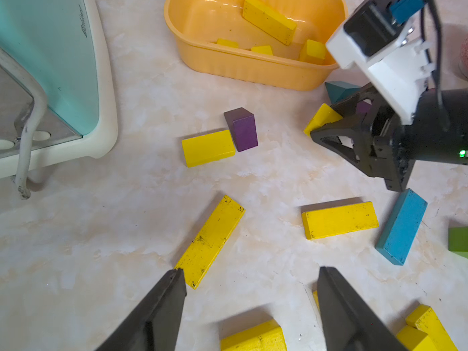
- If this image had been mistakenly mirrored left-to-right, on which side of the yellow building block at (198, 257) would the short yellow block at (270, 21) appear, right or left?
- Left
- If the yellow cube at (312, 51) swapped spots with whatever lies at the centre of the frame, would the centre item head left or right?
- Right
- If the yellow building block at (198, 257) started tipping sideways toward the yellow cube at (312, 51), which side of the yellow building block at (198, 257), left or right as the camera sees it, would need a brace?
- Right
